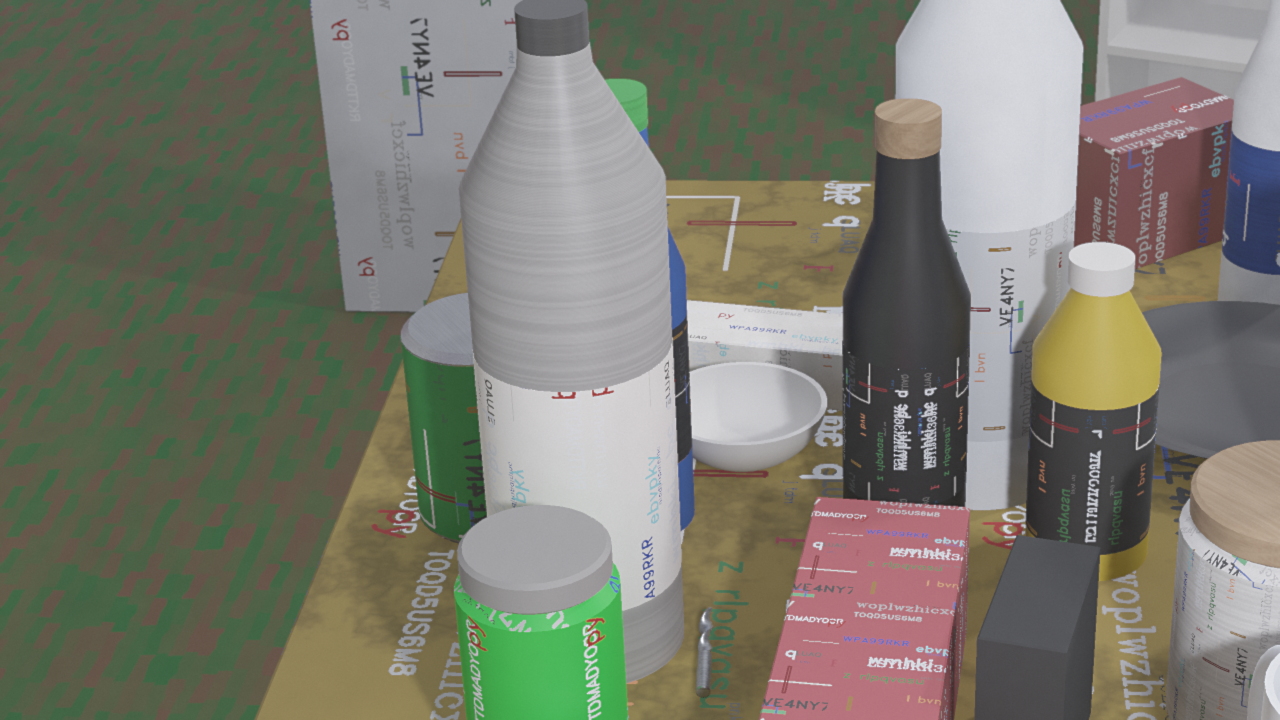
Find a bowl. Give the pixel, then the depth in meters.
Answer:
(752, 414), 1.267 meters

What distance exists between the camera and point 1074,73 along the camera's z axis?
109.5 centimetres

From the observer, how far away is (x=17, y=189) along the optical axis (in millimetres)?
3310

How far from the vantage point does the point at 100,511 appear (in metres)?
2.530

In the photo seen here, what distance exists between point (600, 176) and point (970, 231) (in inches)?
9.15

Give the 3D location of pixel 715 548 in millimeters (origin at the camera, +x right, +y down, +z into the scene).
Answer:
(38, 94, 1165)

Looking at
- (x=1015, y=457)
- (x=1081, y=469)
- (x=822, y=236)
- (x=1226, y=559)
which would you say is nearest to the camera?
(x=1226, y=559)

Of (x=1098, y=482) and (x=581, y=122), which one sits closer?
(x=581, y=122)

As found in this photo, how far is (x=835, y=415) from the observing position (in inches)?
50.25

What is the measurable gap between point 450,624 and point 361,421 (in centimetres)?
158.1

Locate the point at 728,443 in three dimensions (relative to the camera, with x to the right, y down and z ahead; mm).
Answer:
(45, 43, 1195)

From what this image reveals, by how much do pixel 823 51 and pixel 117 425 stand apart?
141.6 centimetres

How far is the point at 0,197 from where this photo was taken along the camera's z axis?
10.788 feet

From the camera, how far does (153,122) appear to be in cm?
351.0

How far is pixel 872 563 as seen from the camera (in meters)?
1.022

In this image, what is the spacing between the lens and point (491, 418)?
1.020 meters

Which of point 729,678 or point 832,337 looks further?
point 832,337

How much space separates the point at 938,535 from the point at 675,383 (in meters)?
0.167
